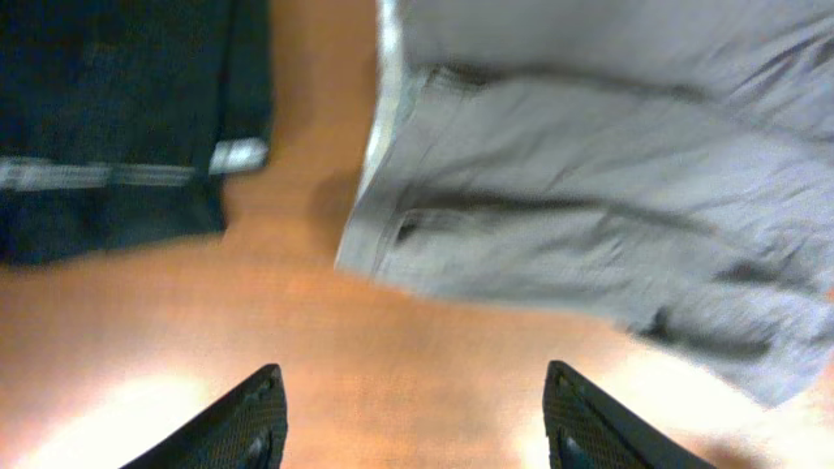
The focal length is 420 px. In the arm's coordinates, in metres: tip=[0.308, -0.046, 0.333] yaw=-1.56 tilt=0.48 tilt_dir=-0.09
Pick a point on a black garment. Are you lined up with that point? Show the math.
Black garment: at (134, 77)
Spot straight below the gripper: (398, 276)
Gap right in the image ≈ -0.232 m
Gap up in the image ≈ 0.175 m
Image right, in the arm's axes = (cos(yaw), sin(yaw)) = (cos(-1.56), sin(-1.56)) = (0.011, -1.000)
Image up, in the arm's axes = (-sin(yaw), cos(yaw)) = (1.000, 0.011)
Move = gap right * image right + gap up * image up = -0.232 * (0.011, -1.000) + 0.175 * (1.000, 0.011) = (0.172, 0.234) m
New position = tip + move = (0.308, -0.046) + (0.172, 0.234) = (0.480, 0.188) m
Length of the move = sqrt(0.172^2 + 0.234^2) = 0.290 m
Lined up (within 0.02 m)? 0.290 >= 0.02, so no
